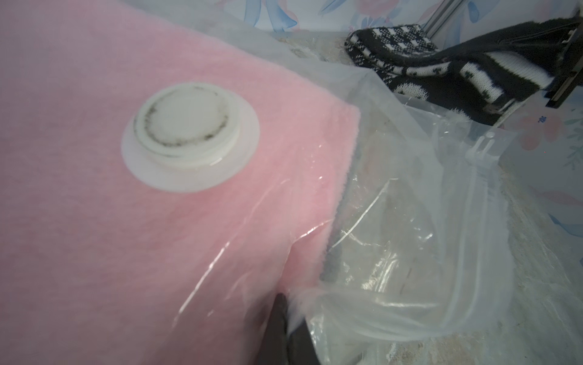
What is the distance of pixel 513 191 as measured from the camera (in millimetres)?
425

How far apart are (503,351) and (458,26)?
0.680 meters

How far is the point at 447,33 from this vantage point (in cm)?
56.4

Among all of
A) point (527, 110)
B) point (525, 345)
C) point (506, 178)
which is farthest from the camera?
point (527, 110)

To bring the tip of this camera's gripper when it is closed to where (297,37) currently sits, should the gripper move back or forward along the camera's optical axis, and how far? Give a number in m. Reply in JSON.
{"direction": "forward", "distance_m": 0.333}

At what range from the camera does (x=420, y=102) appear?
38.5cm

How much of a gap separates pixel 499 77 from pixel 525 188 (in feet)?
0.909

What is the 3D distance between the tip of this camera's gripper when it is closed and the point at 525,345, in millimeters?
448

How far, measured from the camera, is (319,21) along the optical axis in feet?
1.467

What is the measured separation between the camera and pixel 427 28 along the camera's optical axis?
1.889 feet

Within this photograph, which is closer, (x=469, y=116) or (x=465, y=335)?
(x=465, y=335)

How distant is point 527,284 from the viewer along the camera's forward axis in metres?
0.346

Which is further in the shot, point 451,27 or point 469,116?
point 451,27

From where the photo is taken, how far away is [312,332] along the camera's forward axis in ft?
0.509

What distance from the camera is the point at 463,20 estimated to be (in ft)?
1.729

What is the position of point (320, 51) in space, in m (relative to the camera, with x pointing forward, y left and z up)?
(0.422, -0.068, 0.260)

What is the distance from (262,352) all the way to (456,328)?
0.352 meters

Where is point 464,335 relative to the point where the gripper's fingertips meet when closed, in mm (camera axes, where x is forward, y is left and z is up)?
(188, -247, -144)

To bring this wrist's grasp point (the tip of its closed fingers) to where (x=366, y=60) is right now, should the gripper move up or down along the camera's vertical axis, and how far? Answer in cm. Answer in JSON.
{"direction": "up", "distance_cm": 30.2}

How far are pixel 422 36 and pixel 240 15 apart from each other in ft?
1.597

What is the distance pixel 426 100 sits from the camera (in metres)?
0.394

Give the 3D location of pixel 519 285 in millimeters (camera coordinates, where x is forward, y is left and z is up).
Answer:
(340, -388, -155)

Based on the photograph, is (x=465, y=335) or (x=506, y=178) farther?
(x=506, y=178)

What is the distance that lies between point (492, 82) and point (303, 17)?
356 millimetres

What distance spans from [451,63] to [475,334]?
1.332 ft

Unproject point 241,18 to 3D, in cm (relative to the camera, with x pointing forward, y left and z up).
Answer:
(38.1, 8.7, 29.4)

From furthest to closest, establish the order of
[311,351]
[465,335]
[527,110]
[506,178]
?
[527,110] > [506,178] > [465,335] > [311,351]
